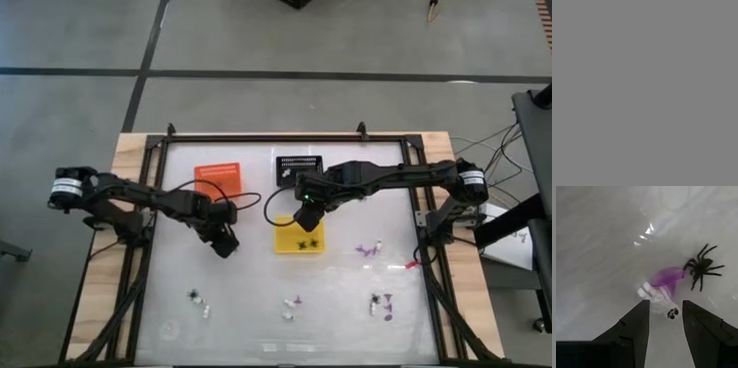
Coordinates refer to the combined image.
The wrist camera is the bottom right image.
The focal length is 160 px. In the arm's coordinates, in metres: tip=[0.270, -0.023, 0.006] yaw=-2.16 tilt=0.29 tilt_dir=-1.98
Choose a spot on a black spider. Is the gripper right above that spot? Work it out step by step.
Black spider: pixel (703, 269)
Spot straight below the gripper: (662, 302)
Error right in the picture ≈ 0.032 m
Error up in the picture ≈ 0.021 m
Picture right, in the arm's axes = (cos(yaw), sin(yaw)) = (cos(-2.16), sin(-2.16)) = (-0.556, -0.831)
Picture up, in the arm's axes = (-sin(yaw), cos(yaw)) = (0.831, -0.556)
Move = error right × picture right + error up × picture up = 0.032 × (-0.556, -0.831) + 0.021 × (0.831, -0.556) = (0.000, -0.038) m
Goal = tip + move = (0.270, -0.023) + (0.000, -0.038) = (0.270, -0.061) m
Distance to move = √(0.000² + (-0.038)²) = 0.038 m
Lined up (within 0.02 m)? 0.038 ≥ 0.02, so no
